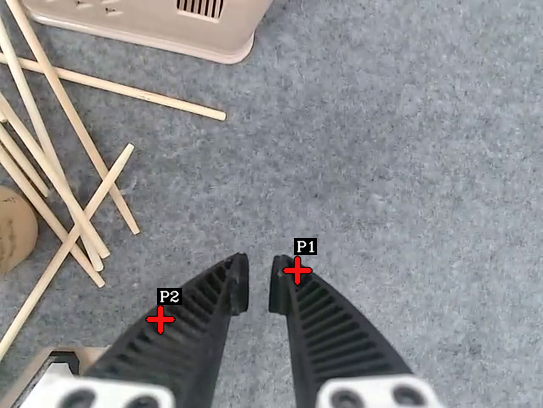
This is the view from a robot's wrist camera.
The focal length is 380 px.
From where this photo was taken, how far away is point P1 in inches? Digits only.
4.9

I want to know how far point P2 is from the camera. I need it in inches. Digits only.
3.8

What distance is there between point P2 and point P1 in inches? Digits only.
1.8

